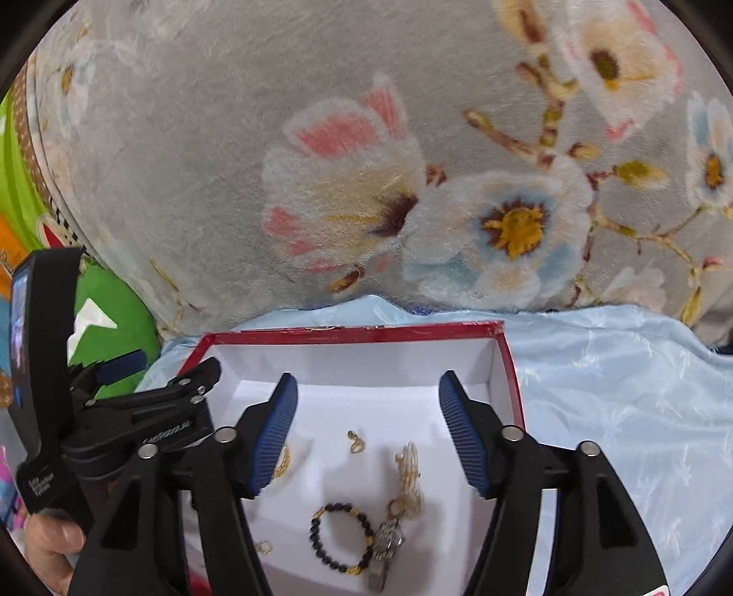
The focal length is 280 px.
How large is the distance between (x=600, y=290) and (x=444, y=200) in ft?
0.794

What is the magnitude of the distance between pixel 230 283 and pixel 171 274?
110mm

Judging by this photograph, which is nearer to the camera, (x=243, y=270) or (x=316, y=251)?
(x=316, y=251)

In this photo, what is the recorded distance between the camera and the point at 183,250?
1.044 feet

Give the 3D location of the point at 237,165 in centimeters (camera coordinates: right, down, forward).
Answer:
(-12.8, -13.9, 23.1)

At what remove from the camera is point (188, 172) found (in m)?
0.237

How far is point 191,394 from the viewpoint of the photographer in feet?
0.406

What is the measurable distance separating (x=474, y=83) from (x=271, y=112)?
168mm

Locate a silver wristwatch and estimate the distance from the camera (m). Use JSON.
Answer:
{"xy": [385, 550], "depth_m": 0.160}

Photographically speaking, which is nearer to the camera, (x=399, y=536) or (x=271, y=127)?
(x=399, y=536)

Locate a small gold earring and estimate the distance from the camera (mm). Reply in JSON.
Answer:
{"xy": [355, 443], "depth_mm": 256}

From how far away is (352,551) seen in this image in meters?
0.170

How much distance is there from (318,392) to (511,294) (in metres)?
0.252

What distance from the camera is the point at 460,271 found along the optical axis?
297mm

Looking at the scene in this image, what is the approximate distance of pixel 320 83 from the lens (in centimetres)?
17.0

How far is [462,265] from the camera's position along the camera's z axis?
0.291 metres

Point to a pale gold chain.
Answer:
(410, 477)

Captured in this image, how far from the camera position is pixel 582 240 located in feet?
0.781

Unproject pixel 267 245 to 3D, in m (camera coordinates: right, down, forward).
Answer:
(-0.115, -0.072, 0.303)

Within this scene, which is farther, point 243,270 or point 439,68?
point 243,270
